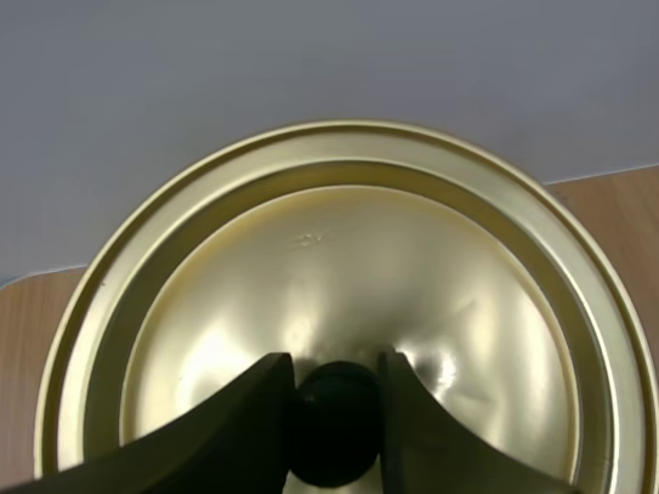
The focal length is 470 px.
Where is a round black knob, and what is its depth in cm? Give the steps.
Location: (336, 436)
Edge pixels: (334, 362), (334, 487)
Size in pixels = 487 - 362 = 125 px
Real size ≈ 3.0 cm
Distance from the camera = focal length · real size / size in pixels = 470 · 3.0 / 125 = 11.3 cm
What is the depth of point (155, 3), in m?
0.146
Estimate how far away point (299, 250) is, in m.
0.146
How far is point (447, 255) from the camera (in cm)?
14.4
